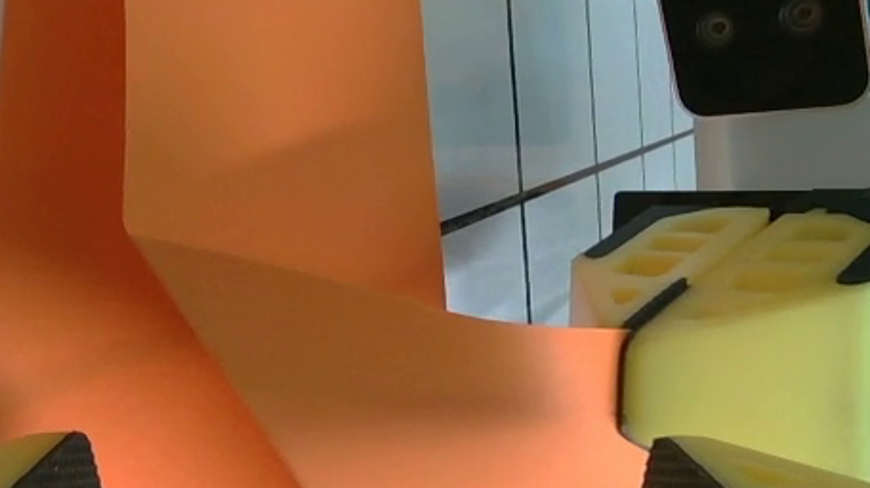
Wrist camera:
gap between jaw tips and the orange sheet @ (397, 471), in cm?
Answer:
0.4 centimetres
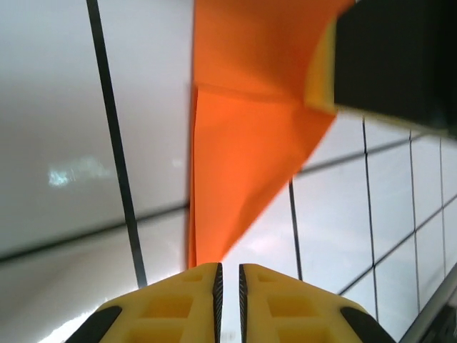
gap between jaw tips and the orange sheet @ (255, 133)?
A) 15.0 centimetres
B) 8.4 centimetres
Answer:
B
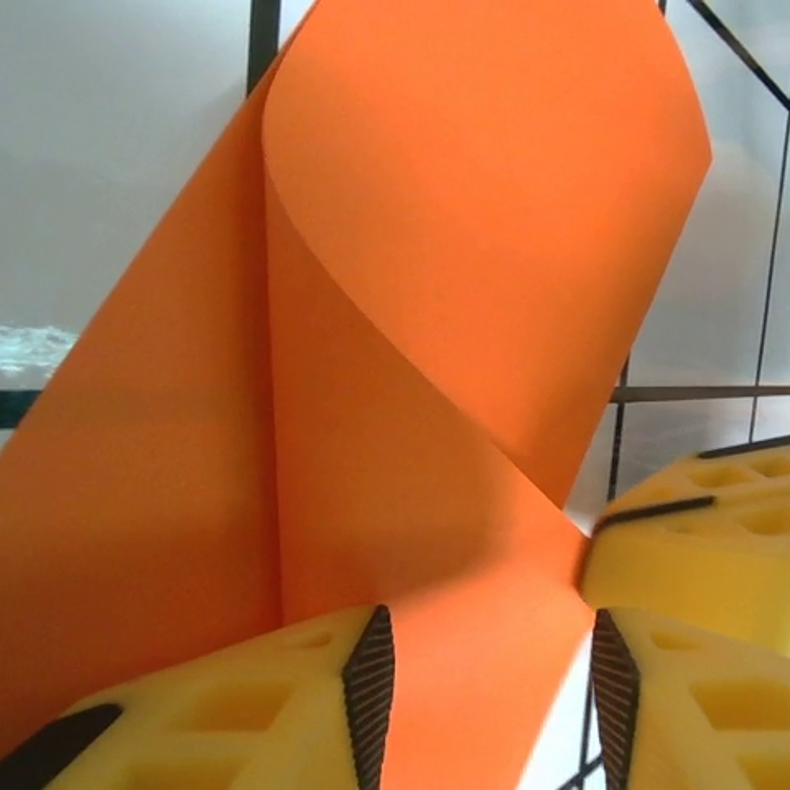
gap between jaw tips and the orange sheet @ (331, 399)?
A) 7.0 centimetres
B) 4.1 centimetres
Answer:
B
